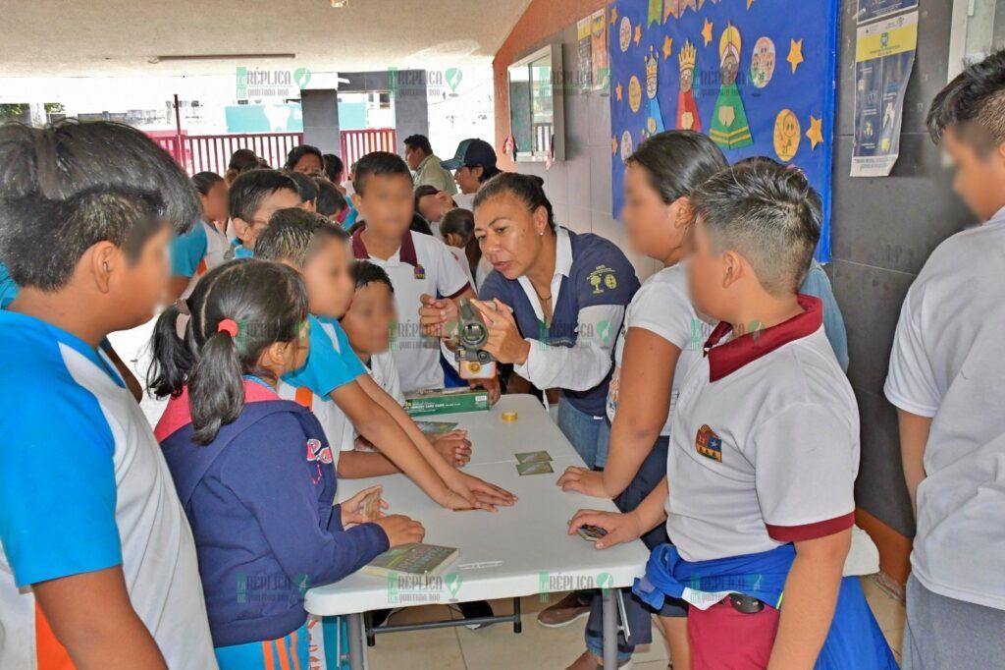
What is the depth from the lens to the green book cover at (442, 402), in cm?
245.1
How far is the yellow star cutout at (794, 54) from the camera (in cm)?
292.0
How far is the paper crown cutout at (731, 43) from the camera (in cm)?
348.0
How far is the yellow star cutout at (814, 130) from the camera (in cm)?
282.4
